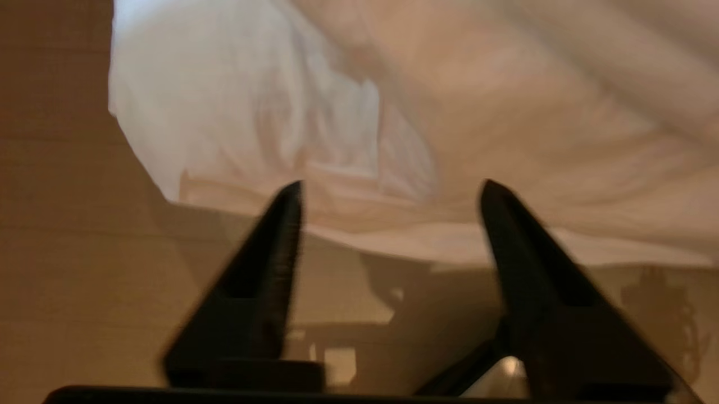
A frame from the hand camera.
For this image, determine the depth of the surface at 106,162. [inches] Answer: 29.7 in or so.
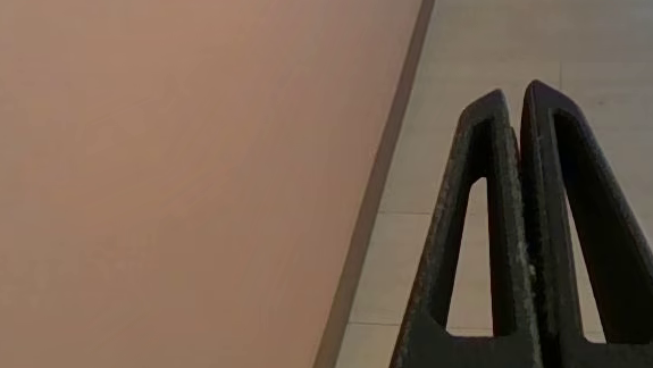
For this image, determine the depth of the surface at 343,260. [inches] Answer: 37.1 in or so.
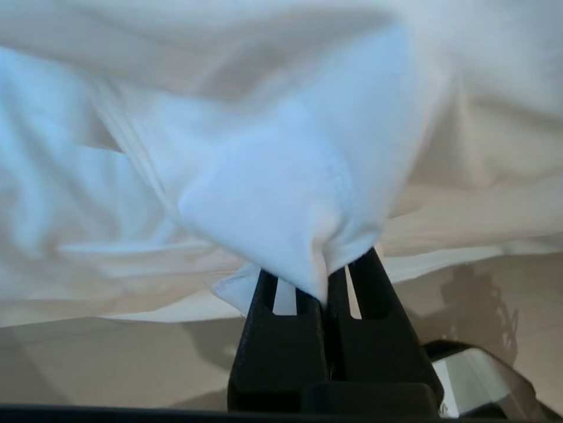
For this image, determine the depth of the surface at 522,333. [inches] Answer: 34.8 in or so.
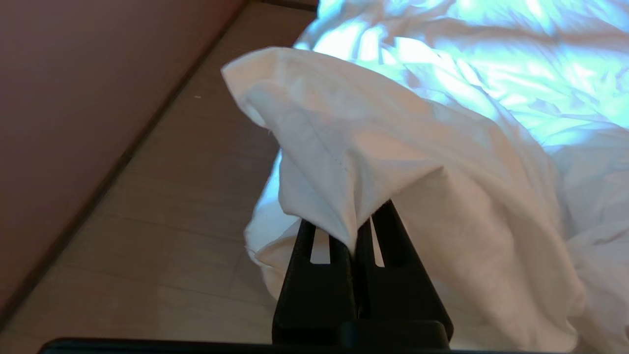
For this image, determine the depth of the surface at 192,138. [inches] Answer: 54.0 in or so.
